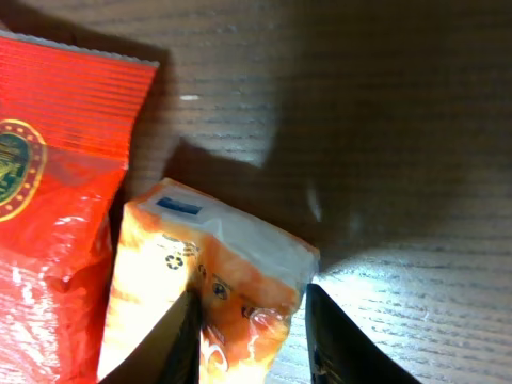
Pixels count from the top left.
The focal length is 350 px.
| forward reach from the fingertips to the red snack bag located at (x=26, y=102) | 0.020 meters |
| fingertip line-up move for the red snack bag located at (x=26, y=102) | 0.058 meters to the left / 0.054 meters up |
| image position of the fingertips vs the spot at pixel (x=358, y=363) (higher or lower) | higher |
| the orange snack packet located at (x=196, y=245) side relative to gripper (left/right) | left |
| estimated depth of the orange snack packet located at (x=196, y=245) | 0.085 meters |
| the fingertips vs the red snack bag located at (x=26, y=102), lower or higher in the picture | lower |
